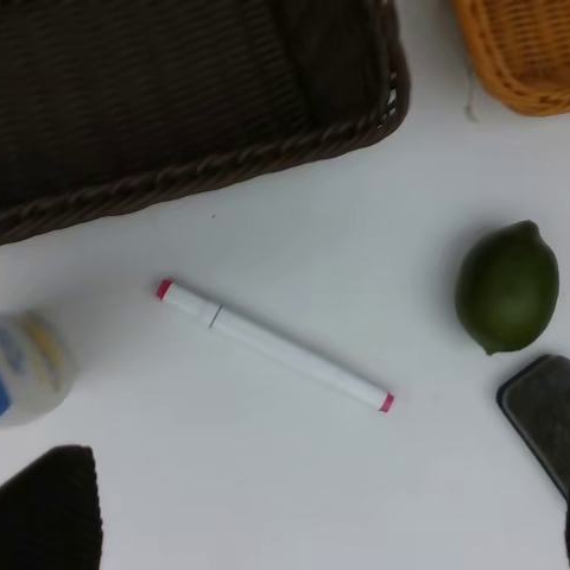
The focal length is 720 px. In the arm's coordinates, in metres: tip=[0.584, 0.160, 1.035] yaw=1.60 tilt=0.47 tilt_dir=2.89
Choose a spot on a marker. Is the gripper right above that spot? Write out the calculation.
Marker: at (214, 315)
Spot straight below the gripper: (250, 362)
Error right in the picture ≈ -0.021 m
Error up in the picture ≈ 0.029 m
Picture right, in the arm's axes = (cos(yaw), sin(yaw)) = (cos(1.60), sin(1.60)) = (-0.029, 1.000)
Picture up, in the arm's axes = (-sin(yaw), cos(yaw)) = (-1.000, -0.029)
Move = error right · picture right + error up · picture up = -0.021 · (-0.029, 1.000) + 0.029 · (-1.000, -0.029) = (-0.028, -0.022) m
Target = tip + move = (0.584, 0.160) + (-0.028, -0.022) = (0.556, 0.138) m
Distance to move = √((-0.028)² + (-0.022)²) = 0.036 m
Lined up (within 0.02 m)? 0.036 ≥ 0.02, so no
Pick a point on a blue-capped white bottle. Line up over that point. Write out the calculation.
Blue-capped white bottle: at (4, 368)
Spot straight below the gripper: (250, 362)
Error right in the picture ≈ -0.106 m
Error up in the picture ≈ 0.006 m
Picture right, in the arm's axes = (cos(yaw), sin(yaw)) = (cos(1.60), sin(1.60)) = (-0.029, 1.000)
Picture up, in the arm's axes = (-sin(yaw), cos(yaw)) = (-1.000, -0.029)
Move = error right · picture right + error up · picture up = -0.106 · (-0.029, 1.000) + 0.006 · (-1.000, -0.029) = (-0.003, -0.106) m
Target = tip + move = (0.584, 0.160) + (-0.003, -0.106) = (0.581, 0.054) m
Distance to move = √((-0.003)² + (-0.106)²) = 0.106 m
Lined up to begin with (within 0.02 m)? 0.106 ≥ 0.02, so no
